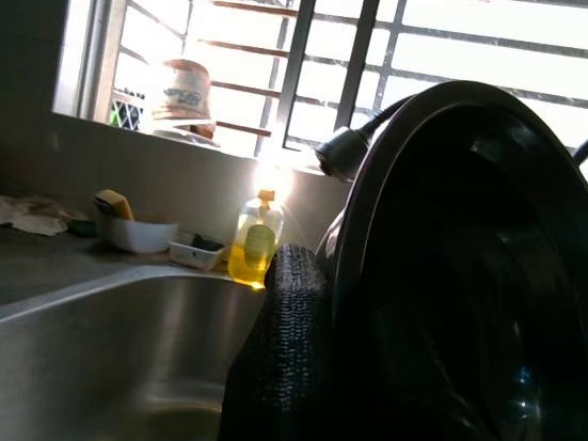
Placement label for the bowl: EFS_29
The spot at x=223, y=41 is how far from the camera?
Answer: About 92.8 cm.
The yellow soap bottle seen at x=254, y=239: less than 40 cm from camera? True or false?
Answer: false
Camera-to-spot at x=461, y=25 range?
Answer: Depth: 85.9 cm.
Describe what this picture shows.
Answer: A dark, round piece of cookware is held up beside a metal kitchen sink, with cleaning items along the counter and bright light coming through a barred window.
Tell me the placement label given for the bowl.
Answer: The placement label for the bowl is EFS_29.
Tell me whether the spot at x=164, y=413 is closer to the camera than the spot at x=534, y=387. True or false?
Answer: false
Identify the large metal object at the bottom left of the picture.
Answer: a stainless steel sink
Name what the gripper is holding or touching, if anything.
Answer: a large dark round pan or bowl
